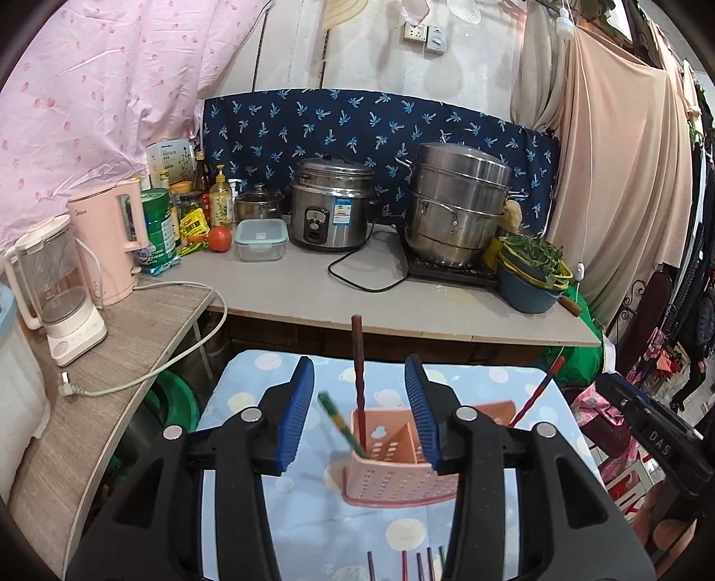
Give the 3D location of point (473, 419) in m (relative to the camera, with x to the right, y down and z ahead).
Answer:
(0.034, 0.039, 0.071)

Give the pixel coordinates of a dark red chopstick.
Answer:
(357, 359)

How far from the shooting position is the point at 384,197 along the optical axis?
102.3 centimetres

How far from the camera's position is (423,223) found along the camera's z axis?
0.70 metres

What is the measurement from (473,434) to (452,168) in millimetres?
664

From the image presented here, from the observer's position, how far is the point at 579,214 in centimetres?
78.5

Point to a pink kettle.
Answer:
[111, 241]

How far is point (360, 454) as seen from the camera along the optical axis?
207 millimetres

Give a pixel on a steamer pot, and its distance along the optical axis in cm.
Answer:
(456, 204), 63.3 cm

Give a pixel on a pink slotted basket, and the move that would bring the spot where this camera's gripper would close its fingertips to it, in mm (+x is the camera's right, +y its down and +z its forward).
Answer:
[403,464], offset (38, 115, 68)

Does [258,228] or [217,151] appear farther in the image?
[217,151]

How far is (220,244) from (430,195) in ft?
1.96

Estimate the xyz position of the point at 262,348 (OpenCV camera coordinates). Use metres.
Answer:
(-0.265, 0.162, 0.710)

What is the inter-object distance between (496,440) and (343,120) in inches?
39.99

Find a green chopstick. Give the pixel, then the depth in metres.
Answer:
[341,423], 0.182 metres

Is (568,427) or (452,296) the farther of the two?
(452,296)

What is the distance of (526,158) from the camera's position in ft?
2.73

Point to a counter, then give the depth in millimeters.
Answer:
(403, 308), 615 millimeters

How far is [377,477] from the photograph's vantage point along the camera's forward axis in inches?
8.57

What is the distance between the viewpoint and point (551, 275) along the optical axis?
560 millimetres

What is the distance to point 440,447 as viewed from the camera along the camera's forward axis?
0.217 ft

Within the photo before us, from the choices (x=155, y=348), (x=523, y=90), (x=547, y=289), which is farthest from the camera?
(x=523, y=90)

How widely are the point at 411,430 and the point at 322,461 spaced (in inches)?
5.73
